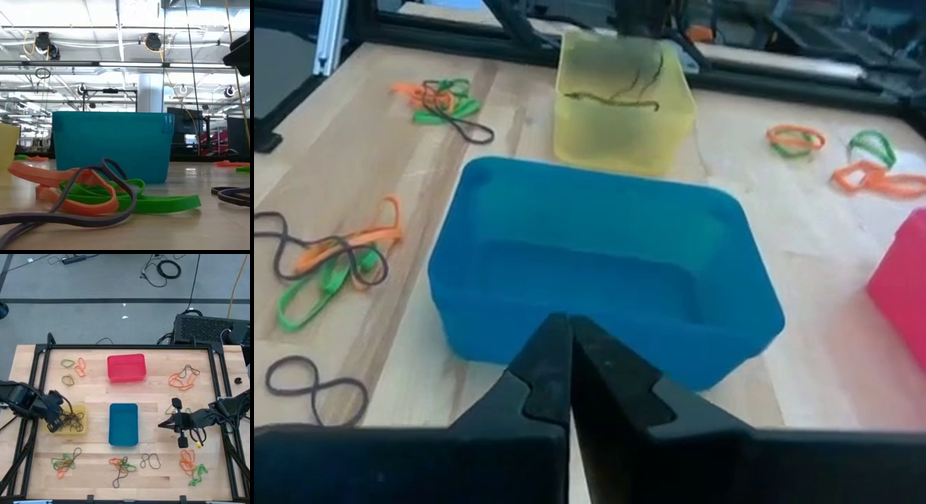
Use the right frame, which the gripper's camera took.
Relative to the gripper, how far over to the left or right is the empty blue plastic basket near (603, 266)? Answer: Measured left/right from the fingertips, the empty blue plastic basket near (603, 266) sits 0.045 m right.
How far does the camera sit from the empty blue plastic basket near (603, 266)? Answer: Measured from the camera, the empty blue plastic basket near (603, 266) is 0.340 m away.
